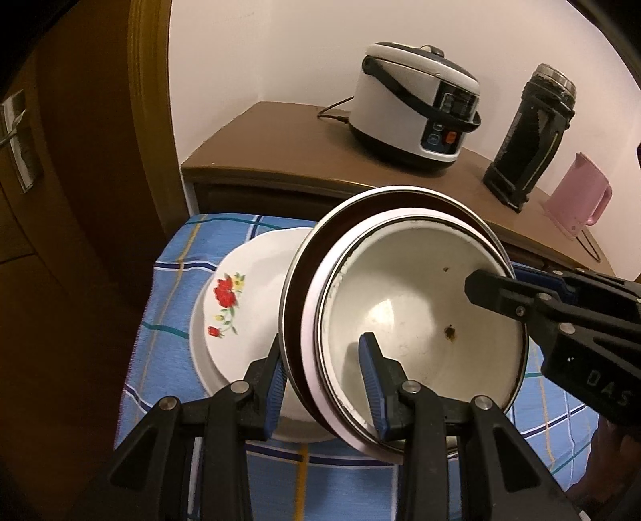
Q1. If I drew a straight line from the surface at (424, 422) to the surface at (379, 431), how long would it be? A rough figure will do.
A1. 17 millimetres

Q2. Check whether the distance from the camera to the surface at (144, 119) is below 300 millimetres.
A) No B) Yes
A2. B) Yes

Q3. Give the 3D distance separating the surface at (283, 176) and the surface at (367, 178).
A) 250 millimetres B) 117 millimetres
A3. B) 117 millimetres

Q4. Is the surface at (379, 431) more in the foreground than the surface at (257, 79)?
A) Yes B) No
A4. A) Yes

Q5. Is it the case that the surface at (424, 422) lies farther from the camera than the surface at (367, 178)?
A) No B) Yes
A5. A) No

Q6. Guess how far the surface at (283, 176) is from the lens.
A) 304 millimetres B) 653 millimetres C) 1403 millimetres D) 3016 millimetres
A6. A) 304 millimetres

